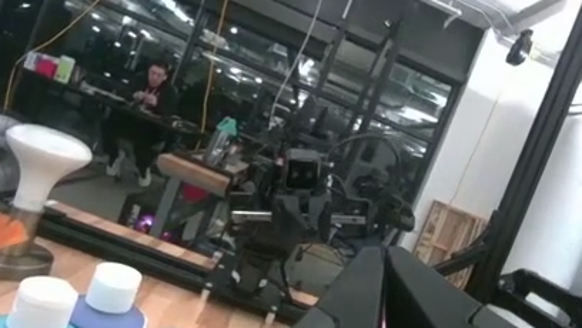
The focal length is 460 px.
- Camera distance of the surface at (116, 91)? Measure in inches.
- Roughly 151.3 inches.
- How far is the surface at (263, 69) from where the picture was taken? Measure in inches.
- 159.9 inches or so.
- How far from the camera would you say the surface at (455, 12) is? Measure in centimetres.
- The depth is 411.6 centimetres.
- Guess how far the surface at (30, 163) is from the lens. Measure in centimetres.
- Somewhere near 58.3 centimetres.
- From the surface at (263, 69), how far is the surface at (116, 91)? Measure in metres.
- Best guess: 1.181 metres.
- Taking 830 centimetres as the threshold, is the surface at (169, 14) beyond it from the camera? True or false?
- False.
